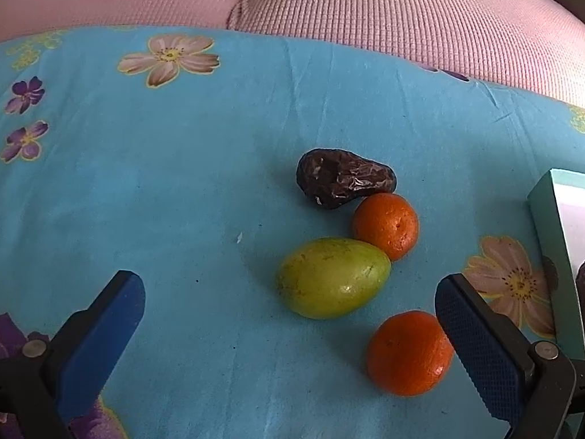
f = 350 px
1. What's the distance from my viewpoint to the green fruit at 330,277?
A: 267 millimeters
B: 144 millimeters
B
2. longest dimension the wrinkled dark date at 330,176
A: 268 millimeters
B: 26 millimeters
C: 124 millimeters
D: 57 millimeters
D
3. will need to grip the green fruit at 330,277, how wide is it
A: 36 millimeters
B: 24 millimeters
A
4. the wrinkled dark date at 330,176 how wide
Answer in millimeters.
27 millimeters
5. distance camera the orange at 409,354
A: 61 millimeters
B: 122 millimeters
B
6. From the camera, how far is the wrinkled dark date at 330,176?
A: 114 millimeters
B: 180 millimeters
B
